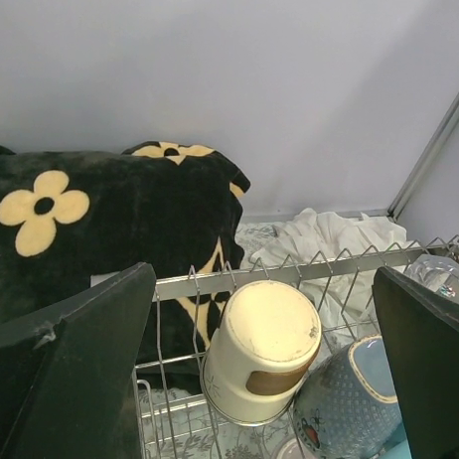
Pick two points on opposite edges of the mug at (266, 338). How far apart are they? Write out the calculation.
Physical span ≈ 10.6 cm
Endpoints: (226, 419), (292, 287)
Span in pixels = sqrt((292 - 226)^2 + (419 - 287)^2) = 148 px
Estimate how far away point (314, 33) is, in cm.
67.1
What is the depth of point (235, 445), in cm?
57.5
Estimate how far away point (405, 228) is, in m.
1.101
